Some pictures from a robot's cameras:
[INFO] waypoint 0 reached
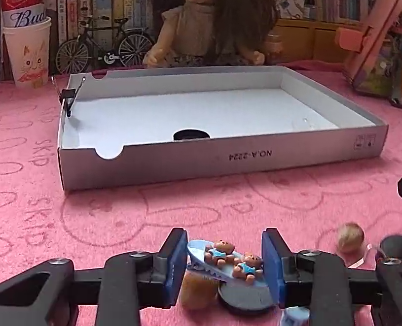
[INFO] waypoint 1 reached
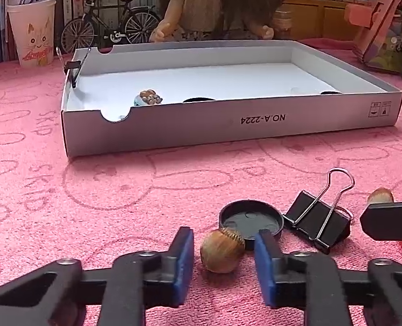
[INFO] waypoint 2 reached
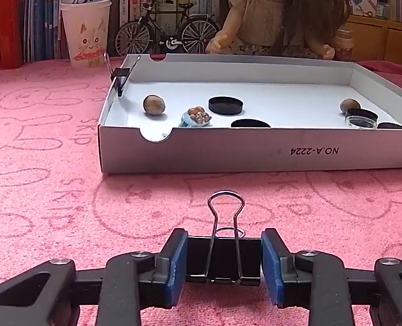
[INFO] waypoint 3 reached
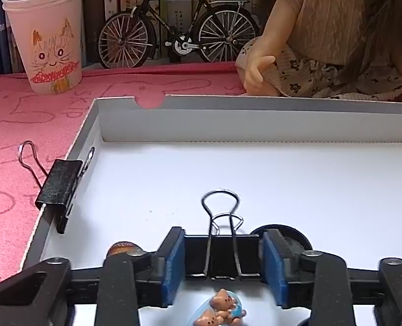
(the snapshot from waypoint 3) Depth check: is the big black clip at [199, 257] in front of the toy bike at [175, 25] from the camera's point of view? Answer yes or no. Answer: yes
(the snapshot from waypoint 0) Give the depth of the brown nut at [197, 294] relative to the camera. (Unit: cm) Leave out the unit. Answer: 17.1
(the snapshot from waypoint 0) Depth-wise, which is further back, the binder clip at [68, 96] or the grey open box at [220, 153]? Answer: binder clip
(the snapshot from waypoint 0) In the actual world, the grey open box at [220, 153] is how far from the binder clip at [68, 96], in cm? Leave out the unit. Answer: 17.6
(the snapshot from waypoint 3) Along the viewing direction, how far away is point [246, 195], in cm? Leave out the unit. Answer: 21.1
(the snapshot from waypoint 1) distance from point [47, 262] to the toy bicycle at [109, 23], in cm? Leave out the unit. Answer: 49.4
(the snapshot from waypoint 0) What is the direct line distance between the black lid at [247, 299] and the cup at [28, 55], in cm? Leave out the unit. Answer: 46.0
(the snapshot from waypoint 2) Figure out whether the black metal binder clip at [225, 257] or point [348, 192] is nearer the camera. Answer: black metal binder clip at [225, 257]
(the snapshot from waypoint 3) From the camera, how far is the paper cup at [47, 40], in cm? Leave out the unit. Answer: 28.7
